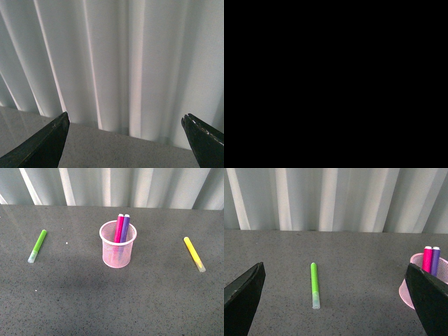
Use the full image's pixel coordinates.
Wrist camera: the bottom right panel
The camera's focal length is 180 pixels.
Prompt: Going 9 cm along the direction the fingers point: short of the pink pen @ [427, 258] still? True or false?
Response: True.

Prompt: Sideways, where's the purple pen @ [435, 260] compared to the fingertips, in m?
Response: 0.237 m right, approximately.

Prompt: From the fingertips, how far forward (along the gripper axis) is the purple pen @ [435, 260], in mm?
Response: 206 mm forward.

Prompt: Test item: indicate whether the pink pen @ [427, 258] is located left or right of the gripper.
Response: My answer: right.

